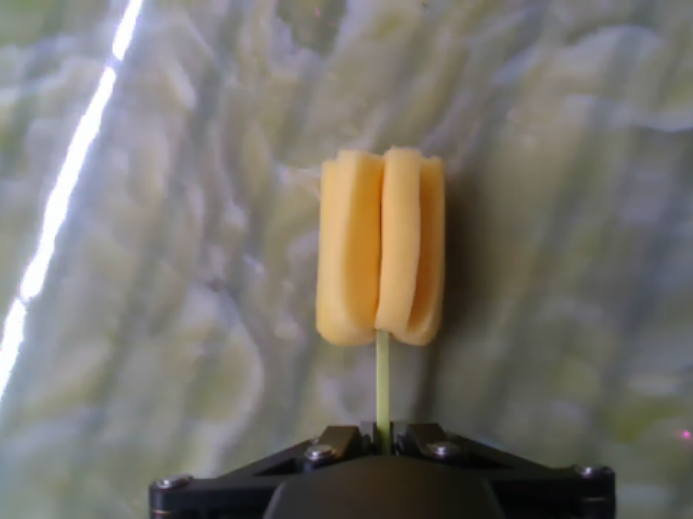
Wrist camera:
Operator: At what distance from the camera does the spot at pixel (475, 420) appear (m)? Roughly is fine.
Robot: 0.27
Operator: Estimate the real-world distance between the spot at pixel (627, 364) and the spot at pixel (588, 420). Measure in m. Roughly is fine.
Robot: 0.03
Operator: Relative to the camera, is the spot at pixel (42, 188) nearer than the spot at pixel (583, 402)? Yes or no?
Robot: no
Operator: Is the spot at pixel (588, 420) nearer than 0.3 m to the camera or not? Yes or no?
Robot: yes
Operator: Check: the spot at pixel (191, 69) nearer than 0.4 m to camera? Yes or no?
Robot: yes
